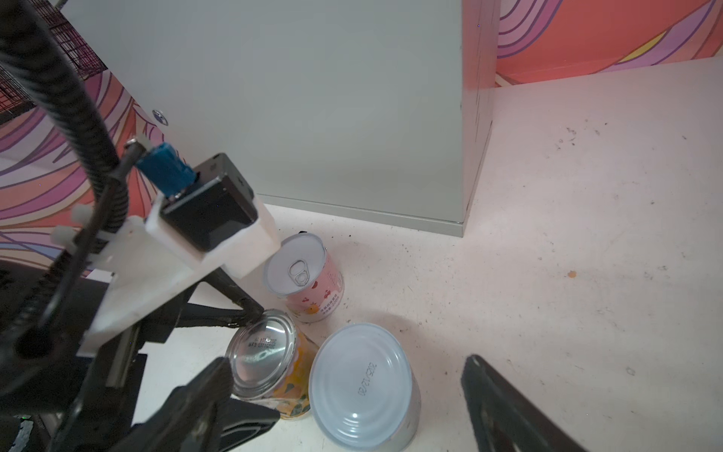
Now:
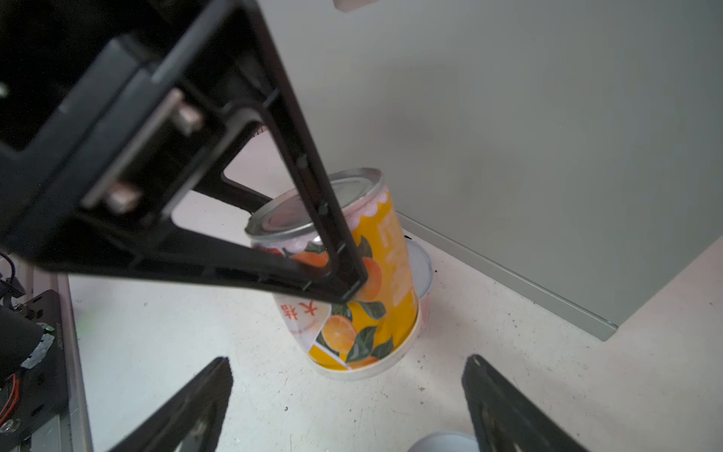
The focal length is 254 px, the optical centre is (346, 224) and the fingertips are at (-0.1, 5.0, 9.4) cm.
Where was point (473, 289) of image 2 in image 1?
[377, 238]
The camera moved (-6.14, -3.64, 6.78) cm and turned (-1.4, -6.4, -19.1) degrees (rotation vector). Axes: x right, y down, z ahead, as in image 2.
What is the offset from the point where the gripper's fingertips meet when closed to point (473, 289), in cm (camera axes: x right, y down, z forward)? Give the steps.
In image 1: (377, 238)
Lens distortion: small
Without the rotation = (377, 238) rotated by (1.4, 6.4, 19.1) degrees = (400, 246)
Shift in x = 400 - 473 = -73 px
Pixels from centre = 400 - 346 = 54 px
Depth = (focal length · move right - pixels from centre · move ahead) / shift = (254 · (-6.14) - 54 · 6.78) / (-73) = (-1559.56 - 366.12) / (-73) = -1925.68 / (-73) = 26.4 cm
Right of the camera ≈ 13.3 cm
Down from the camera ≈ 6.3 cm
Offset = (right, down, depth) - fingertips = (13.3, 6.3, 26.4) - (-0.1, 5.0, 9.4) = (13.4, 1.3, 17.0) cm
Is that point where the fingertips would close? no
